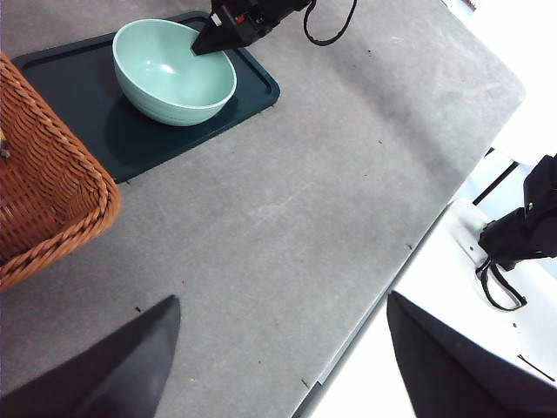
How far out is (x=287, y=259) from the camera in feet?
1.35

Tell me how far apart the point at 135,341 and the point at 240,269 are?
29.5 cm

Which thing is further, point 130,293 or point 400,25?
point 400,25

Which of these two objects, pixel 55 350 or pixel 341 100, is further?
pixel 341 100

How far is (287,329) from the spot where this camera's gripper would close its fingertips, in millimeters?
267

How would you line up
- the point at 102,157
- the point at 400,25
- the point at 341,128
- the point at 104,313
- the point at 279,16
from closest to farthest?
the point at 104,313
the point at 102,157
the point at 279,16
the point at 341,128
the point at 400,25

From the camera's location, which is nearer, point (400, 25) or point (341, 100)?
point (341, 100)

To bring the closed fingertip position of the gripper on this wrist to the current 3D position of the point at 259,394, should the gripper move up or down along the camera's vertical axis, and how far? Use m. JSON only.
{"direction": "down", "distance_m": 0.128}

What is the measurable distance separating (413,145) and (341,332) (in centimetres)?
32.6

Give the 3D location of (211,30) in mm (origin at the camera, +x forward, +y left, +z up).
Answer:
(423, 78, 191)

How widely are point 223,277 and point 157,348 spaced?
0.28 meters

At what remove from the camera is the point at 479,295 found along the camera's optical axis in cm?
49.8

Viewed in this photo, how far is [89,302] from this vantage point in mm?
319

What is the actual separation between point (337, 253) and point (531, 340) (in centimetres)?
27.9

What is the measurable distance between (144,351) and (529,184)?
529mm

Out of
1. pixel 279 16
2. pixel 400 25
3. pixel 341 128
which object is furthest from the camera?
pixel 400 25

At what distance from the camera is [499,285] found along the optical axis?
0.52 metres

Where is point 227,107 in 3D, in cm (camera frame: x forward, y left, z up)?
(47.5, 6.9, 12.3)

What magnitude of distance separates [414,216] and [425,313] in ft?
1.44

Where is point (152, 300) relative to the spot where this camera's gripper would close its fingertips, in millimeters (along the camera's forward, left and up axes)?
(217, 114, -49)

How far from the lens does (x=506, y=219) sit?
522 millimetres

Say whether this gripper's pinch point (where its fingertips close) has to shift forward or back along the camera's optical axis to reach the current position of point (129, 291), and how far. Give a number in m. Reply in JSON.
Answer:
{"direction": "forward", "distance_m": 0.212}

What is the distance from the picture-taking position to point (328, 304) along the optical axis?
40.8 cm

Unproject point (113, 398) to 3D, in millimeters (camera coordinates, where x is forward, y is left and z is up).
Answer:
(84, 36, -40)

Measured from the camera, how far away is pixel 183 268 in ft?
1.19

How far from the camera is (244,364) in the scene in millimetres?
346

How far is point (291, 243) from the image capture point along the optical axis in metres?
0.42
